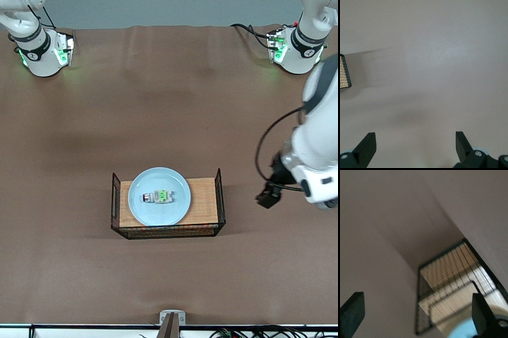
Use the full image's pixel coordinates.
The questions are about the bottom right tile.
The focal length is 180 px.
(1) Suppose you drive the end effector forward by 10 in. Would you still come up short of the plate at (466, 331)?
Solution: No.
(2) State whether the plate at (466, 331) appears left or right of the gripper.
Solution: Right.
